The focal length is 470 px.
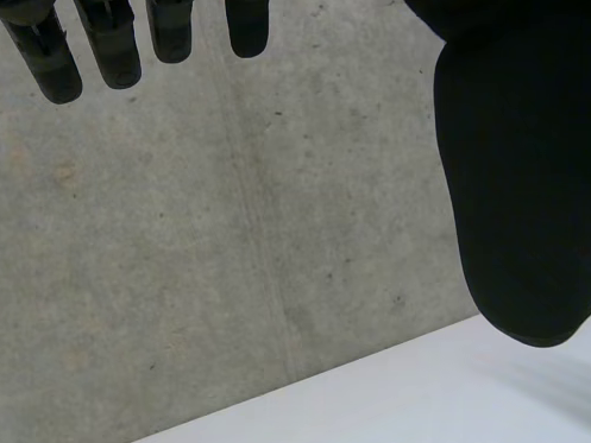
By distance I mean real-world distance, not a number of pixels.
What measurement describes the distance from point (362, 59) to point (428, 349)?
19.18 inches

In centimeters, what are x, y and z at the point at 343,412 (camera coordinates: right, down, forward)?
(6.6, 27.0, 65.6)

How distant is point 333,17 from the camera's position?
0.751 m

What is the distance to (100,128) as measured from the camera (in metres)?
0.644

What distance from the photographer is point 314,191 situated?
0.755m

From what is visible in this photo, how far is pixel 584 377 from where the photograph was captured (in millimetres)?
605

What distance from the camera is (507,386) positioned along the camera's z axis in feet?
2.055

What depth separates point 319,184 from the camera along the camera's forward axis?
75.7 cm

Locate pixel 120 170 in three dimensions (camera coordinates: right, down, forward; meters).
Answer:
(-0.251, -0.073, 0.656)

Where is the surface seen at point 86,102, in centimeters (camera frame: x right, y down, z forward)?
(-29.3, -16.7, 63.6)

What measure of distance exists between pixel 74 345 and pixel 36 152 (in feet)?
0.909

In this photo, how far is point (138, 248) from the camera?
2.196ft

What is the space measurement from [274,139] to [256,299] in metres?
0.253

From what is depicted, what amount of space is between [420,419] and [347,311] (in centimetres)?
22.3

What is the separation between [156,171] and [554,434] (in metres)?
0.594

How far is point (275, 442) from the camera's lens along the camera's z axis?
61.8 cm

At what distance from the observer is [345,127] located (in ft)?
2.517

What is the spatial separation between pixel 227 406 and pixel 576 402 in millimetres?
471
